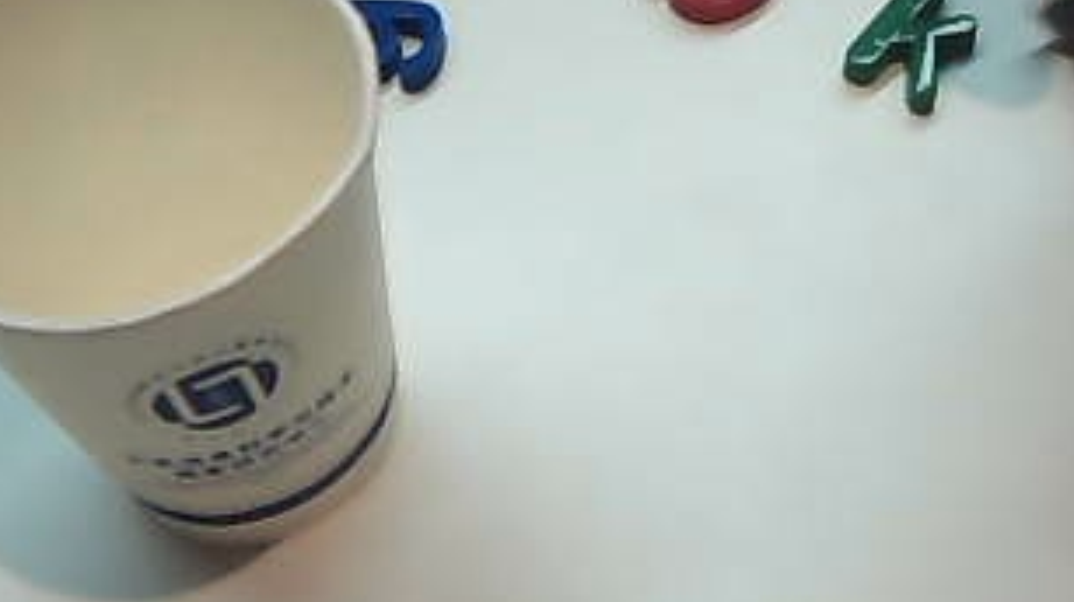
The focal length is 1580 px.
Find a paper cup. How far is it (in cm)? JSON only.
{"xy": [110, 162], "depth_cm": 26.3}
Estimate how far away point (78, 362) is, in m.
0.212
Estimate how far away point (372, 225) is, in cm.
23.1
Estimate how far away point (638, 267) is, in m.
0.299
